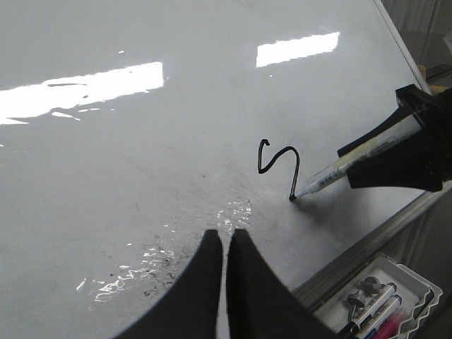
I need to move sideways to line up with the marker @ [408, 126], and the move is 0.154 meters right.
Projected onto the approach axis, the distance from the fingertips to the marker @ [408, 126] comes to 0.182 meters.
